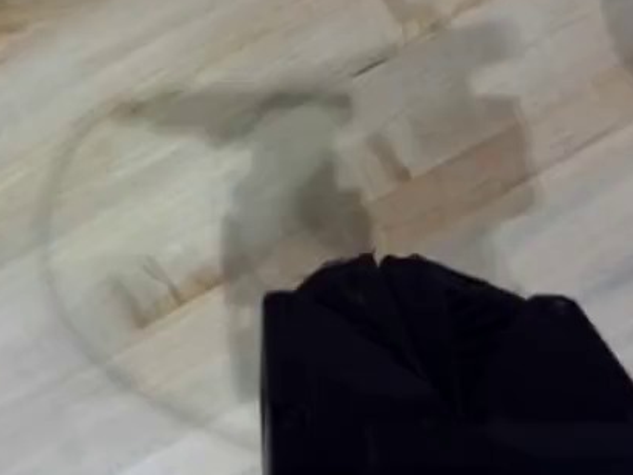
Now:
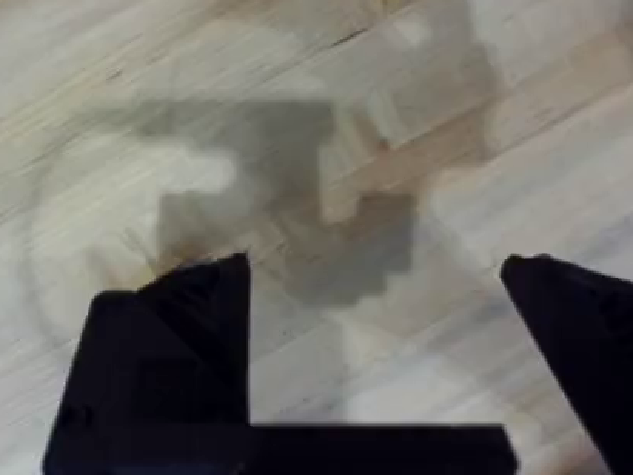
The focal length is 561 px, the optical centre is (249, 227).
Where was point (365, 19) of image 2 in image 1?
[386, 48]
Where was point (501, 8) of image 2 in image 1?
[523, 35]
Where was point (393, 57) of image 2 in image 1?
[414, 86]
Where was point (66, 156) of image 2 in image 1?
[91, 187]
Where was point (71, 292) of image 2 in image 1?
[97, 317]
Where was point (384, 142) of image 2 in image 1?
[405, 171]
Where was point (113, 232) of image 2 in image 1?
[136, 261]
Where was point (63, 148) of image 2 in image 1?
[88, 180]
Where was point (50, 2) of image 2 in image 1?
[74, 36]
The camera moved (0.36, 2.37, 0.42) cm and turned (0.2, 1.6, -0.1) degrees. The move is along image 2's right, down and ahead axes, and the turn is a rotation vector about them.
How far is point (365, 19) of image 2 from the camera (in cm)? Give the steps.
In image 1: (386, 48)
Lens distortion: small
Corrected for the turn = (386, 48) rotated by (-0.2, -1.6, 0.1) degrees = (370, 52)
Parallax in y = 52 - 19 = 33 px
Pixels from centre = 52 - 227 = -175 px
Depth = (focal length · move down - pixels from centre · move ahead) / parallax = (561 · 2.37 - (-175) · 0.42) / 33 = (1329.57 - (-73.5)) / 33 = 1403.07 / 33 = 42.5 cm
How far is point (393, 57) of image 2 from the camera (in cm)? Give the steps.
In image 1: (414, 86)
Lens distortion: small
Corrected for the turn = (414, 86) rotated by (-0.2, -1.6, 0.1) degrees = (397, 89)
Parallax in y = 89 - 57 = 32 px
Pixels from centre = 89 - 227 = -138 px
Depth = (focal length · move down - pixels from centre · move ahead) / parallax = (561 · 2.37 - (-138) · 0.42) / 32 = (1329.57 - (-57.96)) / 32 = 1387.53 / 32 = 43.4 cm
